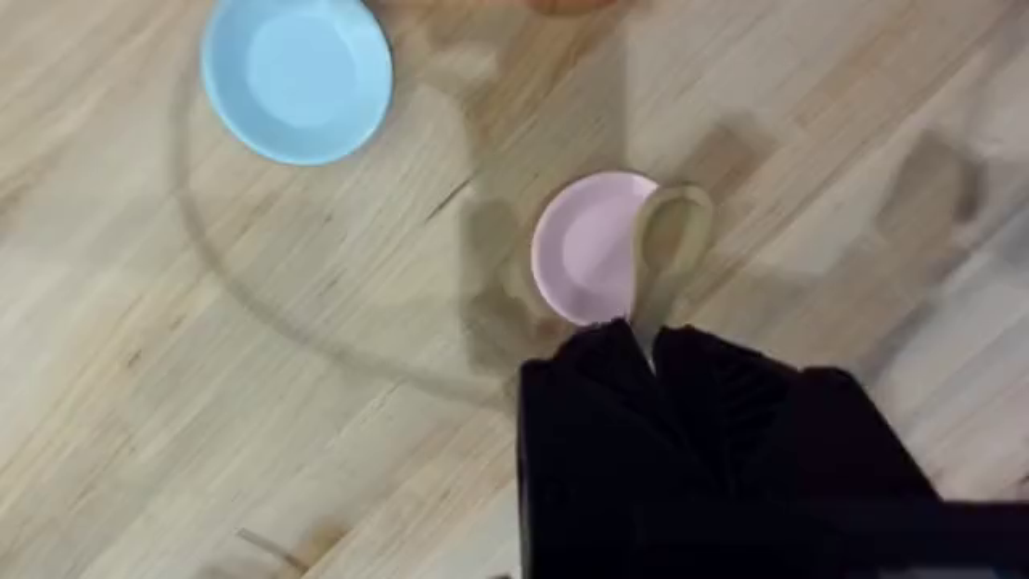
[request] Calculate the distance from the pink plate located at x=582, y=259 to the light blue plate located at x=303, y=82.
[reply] Around 15.3 cm
